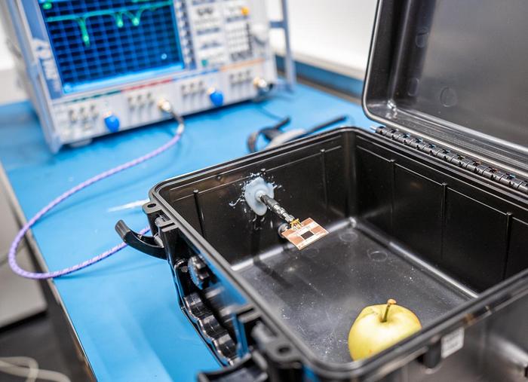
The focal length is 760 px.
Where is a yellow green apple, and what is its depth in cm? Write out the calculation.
Pixel: (380, 328)
Opposite edges: (348, 346), (412, 312)
Apparent size = √((412 - 348)² + (346 - 312)²) = 72 px
Physical size ≈ 7.0 cm
Depth = focal length × physical size / apparent size = 760 × 7.0 / 72 = 73.9 cm
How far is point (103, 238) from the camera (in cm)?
103.6
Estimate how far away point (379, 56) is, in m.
0.953
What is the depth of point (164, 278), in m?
0.935
